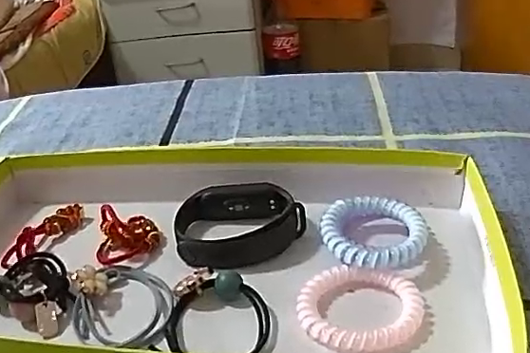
Can you estimate how wide the black wristband seen at <261, 200> actually is? Reply in plain English.
The black wristband seen at <261, 200> has a width of 0.069 m.
How much distance separates the camera from the black wristband seen at <261, 200>? Reply in plain English.
The distance between the lens and the black wristband seen at <261, 200> is 0.306 m.
